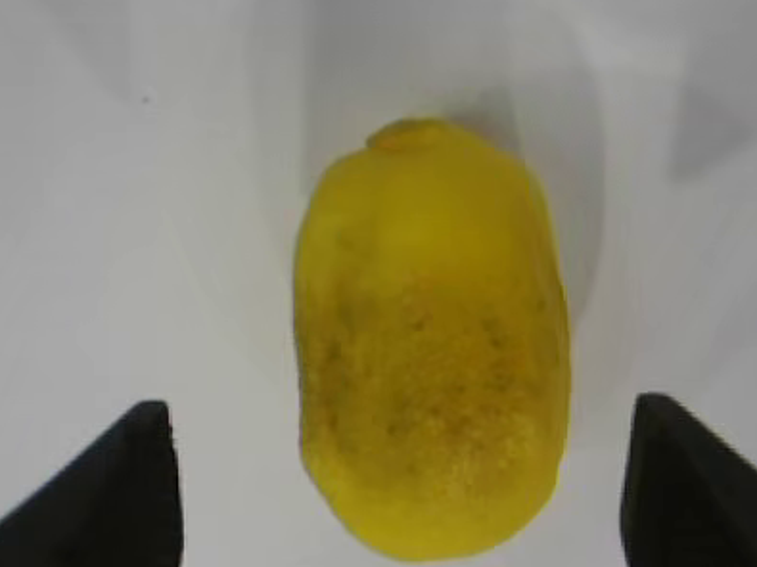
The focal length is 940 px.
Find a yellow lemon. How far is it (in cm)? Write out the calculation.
Position in the image: (432, 340)
Opposite edges: (426, 117), (439, 559)
Apparent span = √((439 − 426)² + (559 − 117)²) = 442 px
Actual span ≈ 6.4 cm
Distance from the camera = focal length × actual span ÷ apparent span = 940 × 6.4 ÷ 442 = 13.6 cm
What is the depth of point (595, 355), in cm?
16.9
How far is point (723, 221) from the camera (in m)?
0.164
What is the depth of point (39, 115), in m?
0.158
